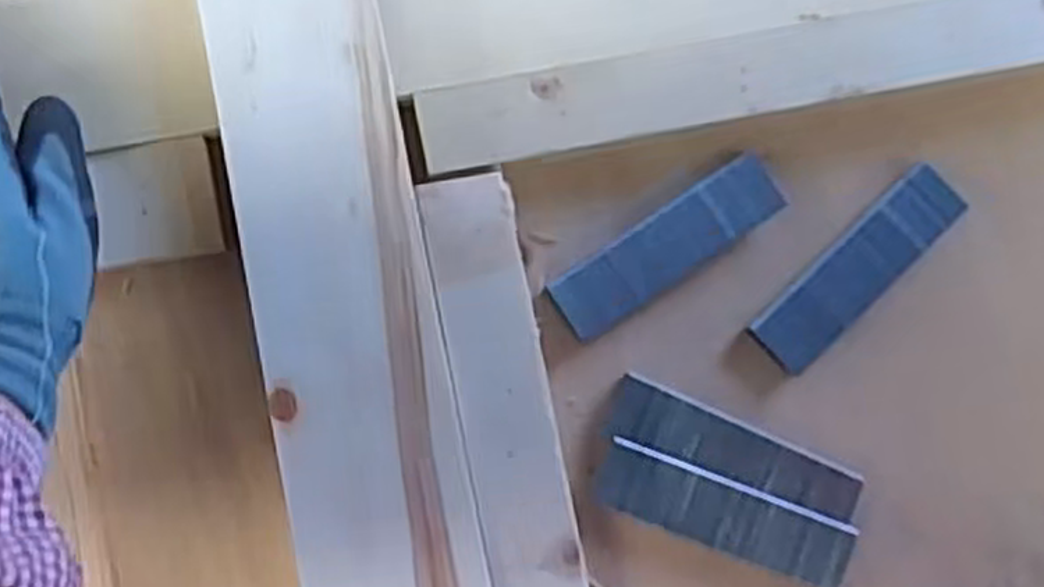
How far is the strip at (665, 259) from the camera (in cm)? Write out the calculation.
Opposite edges: (561, 320), (771, 173)
True size ~ 10.8 cm
Size in the image = sqrt((771 - 561)**2 + (320 - 173)**2) = 256 px
Focal length ~ 1050 px
Distance from the camera = focal length * true size / size in the image = 1050 * 10.8 / 256 = 44.3 cm
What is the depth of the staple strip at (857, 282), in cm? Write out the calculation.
Opposite edges: (768, 357), (947, 182)
True size ~ 10.7 cm
Size in the image = sqrt((947 - 768)**2 + (357 - 182)**2) = 250 px
Distance from the camera = focal length * true size / size in the image = 1050 * 10.7 / 250 = 44.9 cm
